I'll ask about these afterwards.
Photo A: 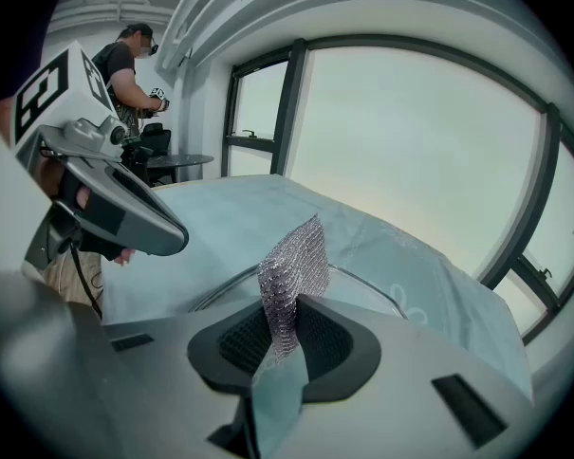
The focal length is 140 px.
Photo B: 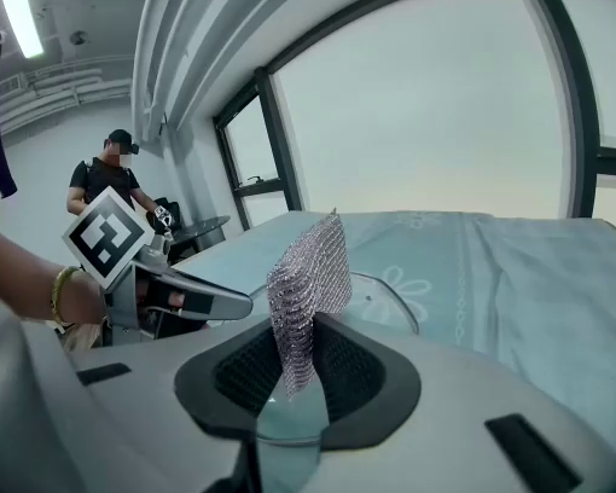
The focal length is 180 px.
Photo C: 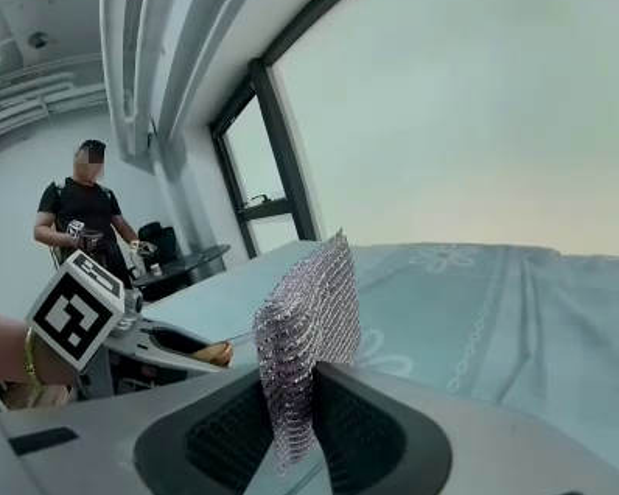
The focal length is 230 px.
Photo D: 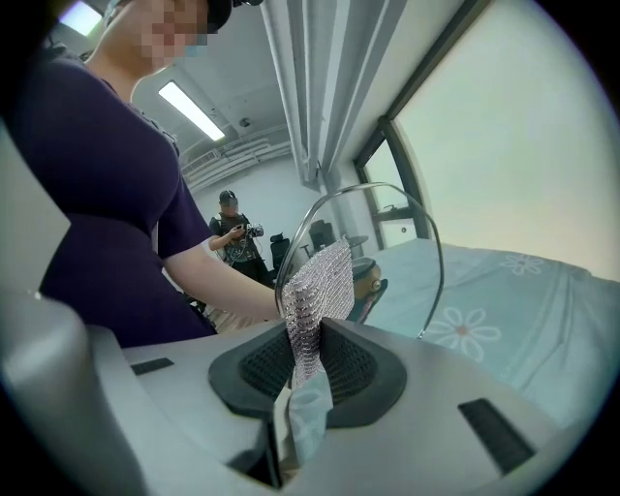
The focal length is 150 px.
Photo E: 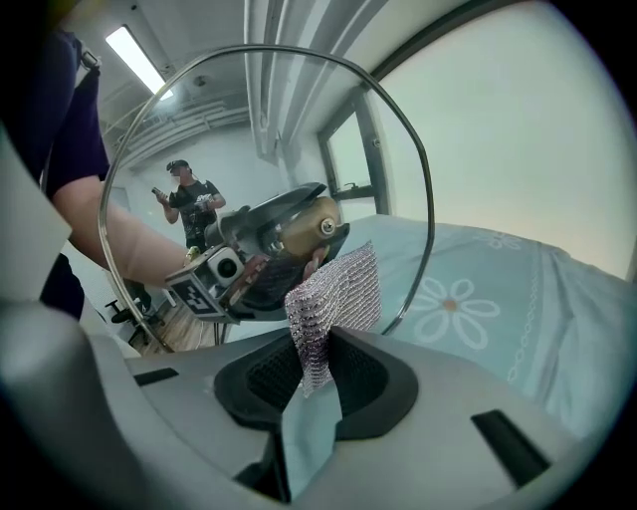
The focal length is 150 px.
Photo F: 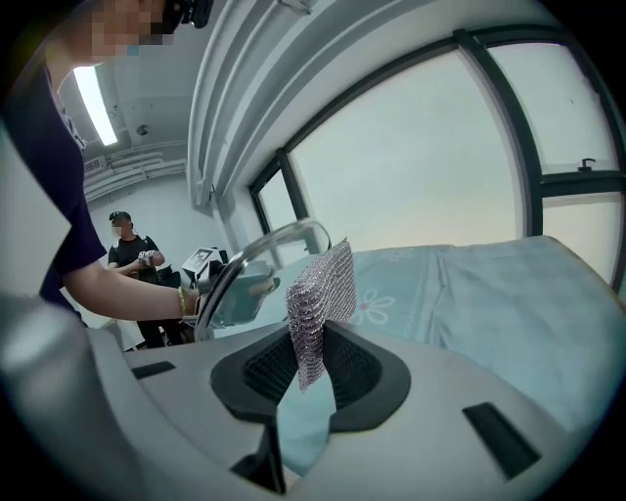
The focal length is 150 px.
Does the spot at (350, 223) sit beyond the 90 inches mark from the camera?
no

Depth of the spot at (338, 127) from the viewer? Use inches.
Around 35.5 inches.

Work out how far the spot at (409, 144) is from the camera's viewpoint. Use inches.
Roughly 25.9 inches.

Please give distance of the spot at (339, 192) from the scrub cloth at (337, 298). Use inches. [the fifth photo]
The distance is about 75.8 inches.

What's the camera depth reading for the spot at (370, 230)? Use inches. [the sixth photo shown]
42.4 inches from the camera.

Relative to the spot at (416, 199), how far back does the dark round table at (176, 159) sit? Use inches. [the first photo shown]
I'd say 16.5 inches.

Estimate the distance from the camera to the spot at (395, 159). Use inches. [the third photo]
Estimated at 35.2 inches.

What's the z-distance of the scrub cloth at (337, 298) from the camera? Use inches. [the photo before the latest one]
4.2 inches.

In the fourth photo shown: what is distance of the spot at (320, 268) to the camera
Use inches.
Roughly 4.1 inches from the viewpoint.

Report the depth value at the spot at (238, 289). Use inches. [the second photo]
Its depth is about 16.1 inches.

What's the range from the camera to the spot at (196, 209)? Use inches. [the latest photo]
Somewhere near 88.8 inches.

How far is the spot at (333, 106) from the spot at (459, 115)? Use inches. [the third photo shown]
Just about 22.4 inches.

